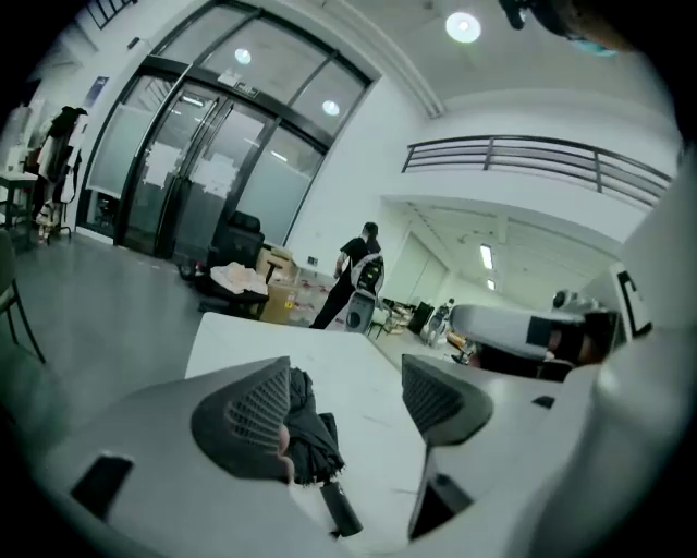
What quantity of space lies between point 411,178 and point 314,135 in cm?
170.0

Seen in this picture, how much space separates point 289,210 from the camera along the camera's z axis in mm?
2419

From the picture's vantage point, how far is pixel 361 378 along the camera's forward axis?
503 millimetres

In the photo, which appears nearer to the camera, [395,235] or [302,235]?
[302,235]

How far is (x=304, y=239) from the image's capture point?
7.958 feet

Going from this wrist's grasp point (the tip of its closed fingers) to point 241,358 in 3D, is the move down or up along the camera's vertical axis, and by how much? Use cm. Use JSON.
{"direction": "down", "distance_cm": 15.4}

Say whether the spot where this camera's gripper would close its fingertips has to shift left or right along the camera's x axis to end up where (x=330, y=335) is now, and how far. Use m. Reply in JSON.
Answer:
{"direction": "left", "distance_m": 0.084}

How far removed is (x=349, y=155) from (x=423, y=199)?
4.504 feet

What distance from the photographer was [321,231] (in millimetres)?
2525

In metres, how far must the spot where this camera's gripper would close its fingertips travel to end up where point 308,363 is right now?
0.44

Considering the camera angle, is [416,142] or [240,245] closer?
[240,245]

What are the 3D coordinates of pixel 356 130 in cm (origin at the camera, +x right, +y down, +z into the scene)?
(14.2, -242.1, 213.6)

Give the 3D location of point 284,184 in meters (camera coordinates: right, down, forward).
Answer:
(-0.968, -1.443, 2.230)

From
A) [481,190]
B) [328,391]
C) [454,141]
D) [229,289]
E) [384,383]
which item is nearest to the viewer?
[328,391]

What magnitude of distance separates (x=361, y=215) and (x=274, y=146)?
177.1 centimetres

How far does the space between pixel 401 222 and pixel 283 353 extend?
3.49 meters

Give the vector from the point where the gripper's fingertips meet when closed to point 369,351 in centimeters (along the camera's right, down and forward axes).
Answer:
(8.9, 27.0, 58.0)

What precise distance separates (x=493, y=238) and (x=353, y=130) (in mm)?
3130

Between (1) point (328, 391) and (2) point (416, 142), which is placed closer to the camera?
(1) point (328, 391)

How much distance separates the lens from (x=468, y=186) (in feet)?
5.47

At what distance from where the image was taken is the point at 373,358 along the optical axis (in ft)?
2.14

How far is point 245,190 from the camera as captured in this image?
196.7 cm

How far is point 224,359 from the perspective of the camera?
1.075ft

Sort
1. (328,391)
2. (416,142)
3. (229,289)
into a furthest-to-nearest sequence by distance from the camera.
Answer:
(416,142), (229,289), (328,391)

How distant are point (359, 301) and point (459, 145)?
294.9cm

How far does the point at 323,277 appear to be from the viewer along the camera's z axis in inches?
95.37

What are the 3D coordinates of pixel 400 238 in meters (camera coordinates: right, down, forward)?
(1.154, -0.897, 3.479)
